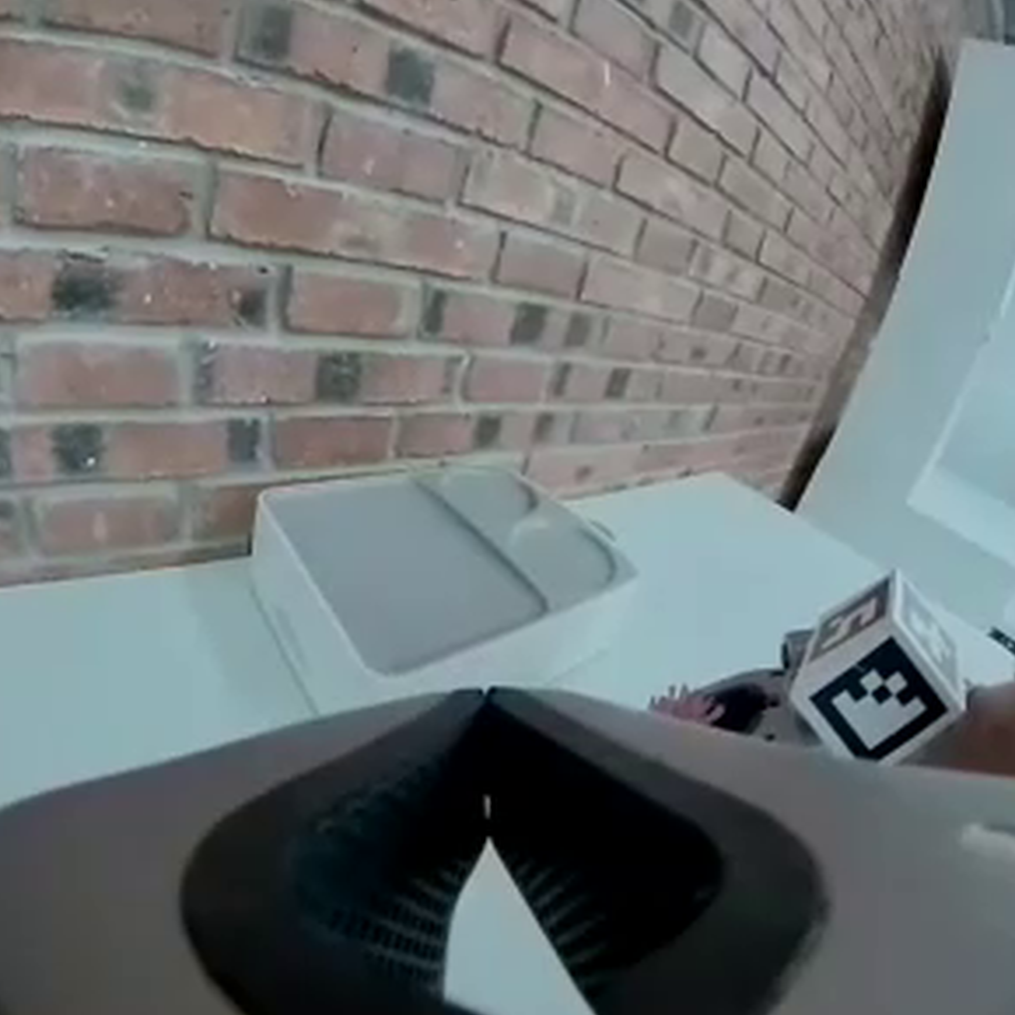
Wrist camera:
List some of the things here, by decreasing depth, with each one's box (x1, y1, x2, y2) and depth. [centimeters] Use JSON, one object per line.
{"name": "white plastic tray", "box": [252, 466, 634, 710], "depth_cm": 32.3}
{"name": "white fiducial marker cube", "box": [788, 574, 962, 763], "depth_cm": 21.0}

